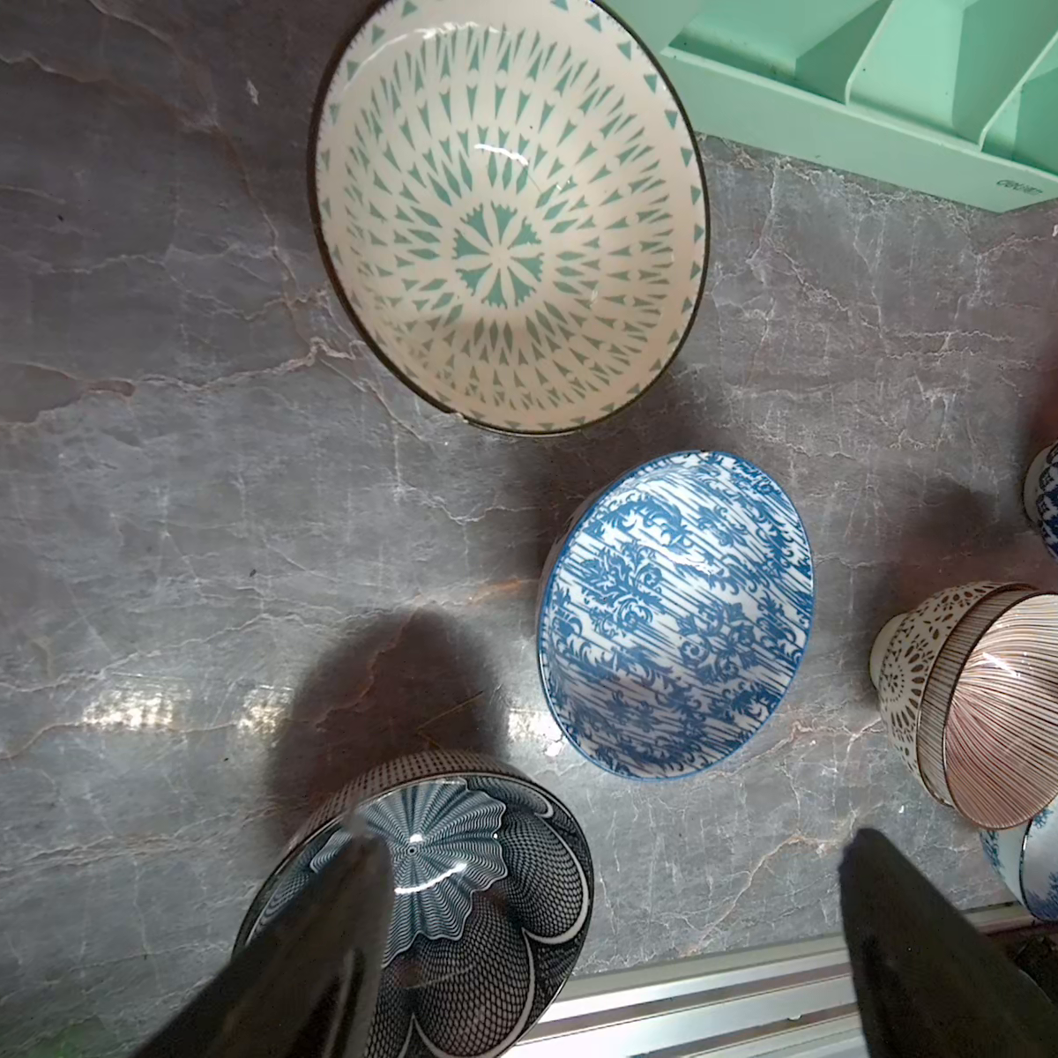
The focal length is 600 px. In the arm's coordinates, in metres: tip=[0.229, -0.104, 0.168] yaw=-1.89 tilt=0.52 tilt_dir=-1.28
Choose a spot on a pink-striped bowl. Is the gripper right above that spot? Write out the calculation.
Pink-striped bowl: pixel (1010, 689)
Spot straight below the gripper: (442, 593)
Error right in the image ~ 0.294 m
Error up in the image ~ -0.076 m
Image right, in the arm's axes = (cos(yaw), sin(yaw)) = (cos(-1.89), sin(-1.89)) = (-0.314, -0.949)
Image up, in the arm's axes = (-sin(yaw), cos(yaw)) = (0.949, -0.314)
Move = error right * image right + error up * image up = 0.294 * (-0.314, -0.949) + (-0.076) * (0.949, -0.314) = (-0.164, -0.255) m
New position = tip + move = (0.229, -0.104) + (-0.164, -0.255) = (0.065, -0.359) m
Distance to move = sqrt((-0.164)**2 + (-0.255)**2) = 0.303 m
Lined up (within 0.02 m)? 0.303 >= 0.02, so no
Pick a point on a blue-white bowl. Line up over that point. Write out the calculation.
Blue-white bowl: pixel (675, 600)
Spot straight below the gripper: (442, 593)
Error right in the image ~ 0.100 m
Error up in the image ~ -0.013 m
Image right, in the arm's axes = (cos(yaw), sin(yaw)) = (cos(-1.89), sin(-1.89)) = (-0.314, -0.949)
Image up, in the arm's axes = (-sin(yaw), cos(yaw)) = (0.949, -0.314)
Move = error right * image right + error up * image up = 0.100 * (-0.314, -0.949) + (-0.013) * (0.949, -0.314) = (-0.044, -0.091) m
New position = tip + move = (0.229, -0.104) + (-0.044, -0.091) = (0.185, -0.195) m
Distance to move = sqrt((-0.044)**2 + (-0.091)**2) = 0.101 m
Lined up to begin with (within 0.02 m)? 0.101 >= 0.02, so no
